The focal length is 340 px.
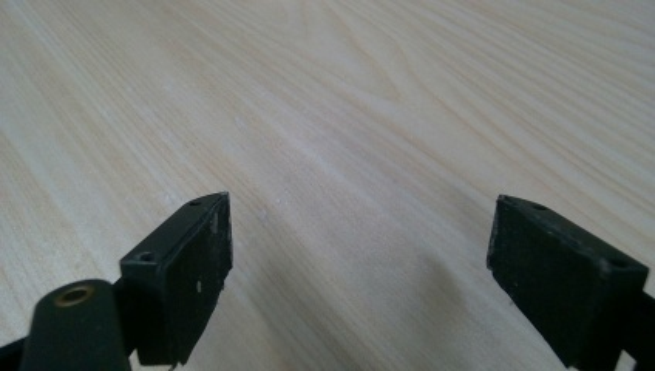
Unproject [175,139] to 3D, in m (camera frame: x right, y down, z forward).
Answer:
(-0.062, -0.019, 0.138)

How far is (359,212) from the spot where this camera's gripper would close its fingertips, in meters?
0.016

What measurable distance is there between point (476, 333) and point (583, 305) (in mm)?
53

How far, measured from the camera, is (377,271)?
11.9cm

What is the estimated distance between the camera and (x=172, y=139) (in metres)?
0.138

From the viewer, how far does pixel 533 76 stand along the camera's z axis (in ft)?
0.517

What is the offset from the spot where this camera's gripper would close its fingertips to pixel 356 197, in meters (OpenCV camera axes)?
(0.002, -0.002, 0.017)

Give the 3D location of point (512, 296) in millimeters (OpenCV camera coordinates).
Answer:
(48, 29, 86)

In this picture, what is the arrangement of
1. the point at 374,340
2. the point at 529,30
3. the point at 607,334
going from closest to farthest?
1. the point at 607,334
2. the point at 374,340
3. the point at 529,30

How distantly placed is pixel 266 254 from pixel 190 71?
9.2 centimetres

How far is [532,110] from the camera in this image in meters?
0.149

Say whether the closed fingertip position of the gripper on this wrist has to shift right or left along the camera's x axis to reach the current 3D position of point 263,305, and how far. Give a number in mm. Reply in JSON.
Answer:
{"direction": "left", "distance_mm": 30}

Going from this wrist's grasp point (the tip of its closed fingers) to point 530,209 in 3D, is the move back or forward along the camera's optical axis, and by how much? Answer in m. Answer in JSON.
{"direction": "back", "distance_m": 0.031}

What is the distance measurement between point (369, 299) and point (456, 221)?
1.74 inches

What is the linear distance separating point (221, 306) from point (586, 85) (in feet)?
0.606

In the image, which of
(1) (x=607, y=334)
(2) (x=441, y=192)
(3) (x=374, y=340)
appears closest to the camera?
(1) (x=607, y=334)

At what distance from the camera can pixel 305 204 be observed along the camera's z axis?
128 millimetres

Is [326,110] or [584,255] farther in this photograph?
[326,110]

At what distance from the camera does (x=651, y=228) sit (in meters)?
0.128

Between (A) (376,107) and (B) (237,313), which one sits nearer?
(B) (237,313)

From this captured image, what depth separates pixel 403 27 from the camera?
0.168m

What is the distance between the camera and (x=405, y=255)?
121 mm

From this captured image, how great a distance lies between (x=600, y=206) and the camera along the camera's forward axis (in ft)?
0.430

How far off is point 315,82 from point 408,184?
6.3cm

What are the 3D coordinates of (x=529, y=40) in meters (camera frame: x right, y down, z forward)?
(0.101, -0.072, 0.167)

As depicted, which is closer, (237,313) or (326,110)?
(237,313)

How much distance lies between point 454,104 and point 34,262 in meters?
0.174
